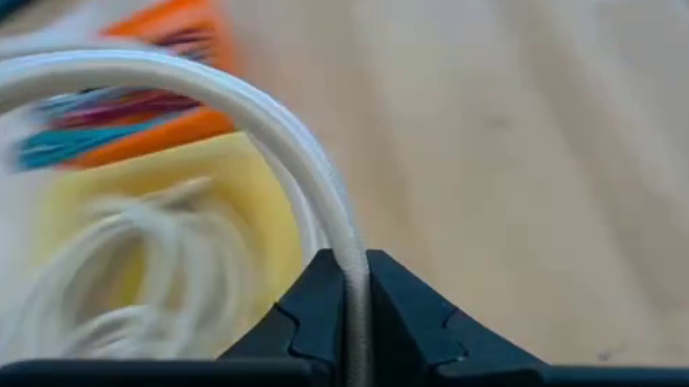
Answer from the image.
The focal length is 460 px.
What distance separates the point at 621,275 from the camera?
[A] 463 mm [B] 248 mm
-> [B]
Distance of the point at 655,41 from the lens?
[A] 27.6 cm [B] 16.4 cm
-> [A]
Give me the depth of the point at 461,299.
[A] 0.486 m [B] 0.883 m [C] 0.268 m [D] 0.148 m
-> [C]
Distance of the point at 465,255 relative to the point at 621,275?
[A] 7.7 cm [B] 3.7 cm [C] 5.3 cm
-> [A]
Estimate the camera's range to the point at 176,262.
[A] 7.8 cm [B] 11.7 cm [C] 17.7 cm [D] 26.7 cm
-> [D]
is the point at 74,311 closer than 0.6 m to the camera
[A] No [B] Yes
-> [B]
